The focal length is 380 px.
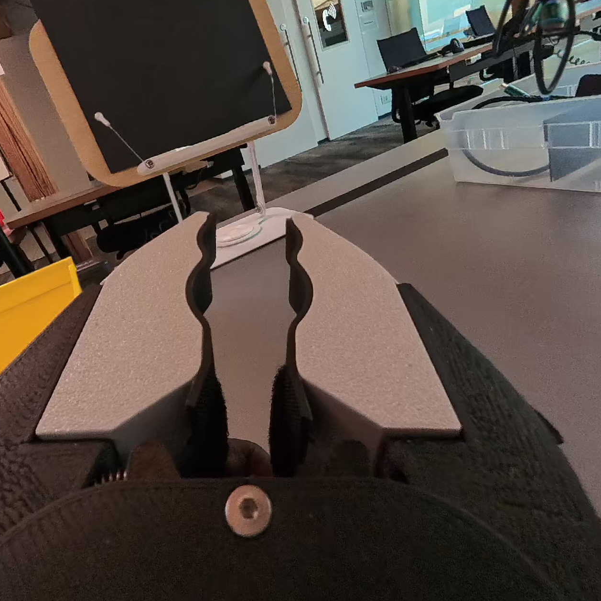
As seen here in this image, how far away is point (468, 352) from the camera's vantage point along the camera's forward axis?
0.271ft

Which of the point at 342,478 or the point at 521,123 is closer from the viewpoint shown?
the point at 342,478

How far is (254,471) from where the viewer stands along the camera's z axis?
0.765 ft

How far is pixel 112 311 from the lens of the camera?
8.2cm

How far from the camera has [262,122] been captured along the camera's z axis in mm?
528

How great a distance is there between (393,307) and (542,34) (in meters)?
0.448

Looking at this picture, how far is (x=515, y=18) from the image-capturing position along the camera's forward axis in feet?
1.223

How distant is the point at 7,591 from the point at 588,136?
0.521 m

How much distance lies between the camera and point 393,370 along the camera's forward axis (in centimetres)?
7.7

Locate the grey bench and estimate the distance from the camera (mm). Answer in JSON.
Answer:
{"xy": [514, 308], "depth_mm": 311}

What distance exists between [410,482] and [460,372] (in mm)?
25

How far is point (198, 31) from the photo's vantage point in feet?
1.583

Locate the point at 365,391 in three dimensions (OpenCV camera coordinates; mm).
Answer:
(11, 15, 73)

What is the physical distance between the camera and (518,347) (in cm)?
27.9

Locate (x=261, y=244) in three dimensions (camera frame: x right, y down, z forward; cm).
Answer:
(-6.1, -8.6, 55.3)

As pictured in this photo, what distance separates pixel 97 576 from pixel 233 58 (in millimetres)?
606
